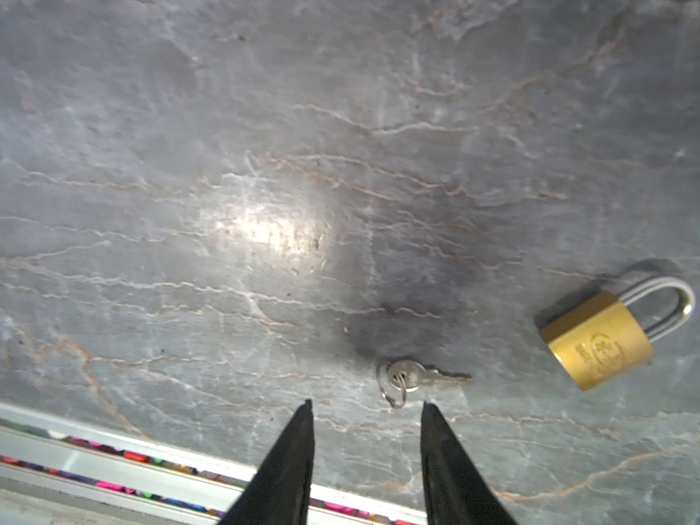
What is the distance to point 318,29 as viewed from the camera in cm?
7.6

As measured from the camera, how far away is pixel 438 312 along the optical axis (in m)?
0.103

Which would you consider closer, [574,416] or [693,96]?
[693,96]

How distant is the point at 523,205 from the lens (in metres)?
0.085

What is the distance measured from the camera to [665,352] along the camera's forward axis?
9.7 centimetres

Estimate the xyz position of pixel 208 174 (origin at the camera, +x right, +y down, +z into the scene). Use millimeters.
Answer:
(-44, -26, 95)

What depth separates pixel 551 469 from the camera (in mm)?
125

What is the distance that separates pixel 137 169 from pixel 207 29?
0.047m

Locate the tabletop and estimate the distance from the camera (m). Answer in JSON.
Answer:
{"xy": [169, 137], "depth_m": 0.093}

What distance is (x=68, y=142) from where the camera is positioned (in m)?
0.098

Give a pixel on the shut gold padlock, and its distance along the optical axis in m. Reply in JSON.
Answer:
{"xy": [598, 341], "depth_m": 0.087}

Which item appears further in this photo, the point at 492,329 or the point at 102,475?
the point at 102,475

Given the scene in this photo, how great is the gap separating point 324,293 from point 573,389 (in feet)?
0.327

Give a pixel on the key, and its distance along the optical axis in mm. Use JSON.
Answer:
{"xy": [420, 376], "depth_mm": 114}

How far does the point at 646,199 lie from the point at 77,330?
0.209 m

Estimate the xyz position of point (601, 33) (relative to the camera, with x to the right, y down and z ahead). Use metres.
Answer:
(0.062, -0.053, 0.067)

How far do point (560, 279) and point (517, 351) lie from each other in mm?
29

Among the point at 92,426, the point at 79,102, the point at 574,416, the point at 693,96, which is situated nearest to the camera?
the point at 693,96

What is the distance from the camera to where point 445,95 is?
0.254 ft

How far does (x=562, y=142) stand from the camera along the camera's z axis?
0.077 meters
